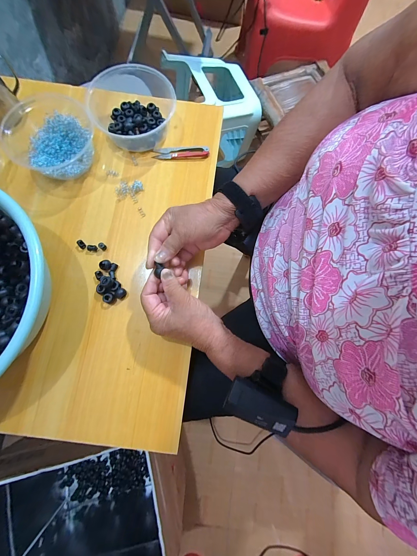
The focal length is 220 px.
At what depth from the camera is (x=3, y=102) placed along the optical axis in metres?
0.378

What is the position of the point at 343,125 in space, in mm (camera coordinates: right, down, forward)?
(125, -142, 209)

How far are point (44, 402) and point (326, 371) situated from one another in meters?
0.379

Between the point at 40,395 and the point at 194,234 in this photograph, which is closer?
the point at 194,234

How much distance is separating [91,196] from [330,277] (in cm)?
39.1

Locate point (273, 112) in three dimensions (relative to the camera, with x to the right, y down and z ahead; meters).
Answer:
(0.219, -0.554, 0.754)

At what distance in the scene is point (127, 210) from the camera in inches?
15.16

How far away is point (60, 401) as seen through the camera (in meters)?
0.328

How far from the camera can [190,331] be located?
0.928ft

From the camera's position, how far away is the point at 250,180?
28.7cm

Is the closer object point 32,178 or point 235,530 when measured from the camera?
point 32,178

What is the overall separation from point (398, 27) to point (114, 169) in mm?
390

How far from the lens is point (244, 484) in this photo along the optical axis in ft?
2.432

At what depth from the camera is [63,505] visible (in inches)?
26.90

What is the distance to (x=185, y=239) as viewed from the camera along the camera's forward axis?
0.971ft

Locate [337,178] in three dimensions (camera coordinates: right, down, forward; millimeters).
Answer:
(106, -82, 185)

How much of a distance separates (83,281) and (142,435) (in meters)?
0.244

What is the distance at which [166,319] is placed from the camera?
0.291 meters

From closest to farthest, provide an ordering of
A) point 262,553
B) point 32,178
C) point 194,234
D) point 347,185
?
point 347,185 < point 194,234 < point 32,178 < point 262,553

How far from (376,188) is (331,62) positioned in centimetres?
110.7

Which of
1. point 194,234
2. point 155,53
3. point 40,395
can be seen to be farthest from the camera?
point 155,53

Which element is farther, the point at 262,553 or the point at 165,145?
the point at 262,553

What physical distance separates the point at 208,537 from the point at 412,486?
848 millimetres
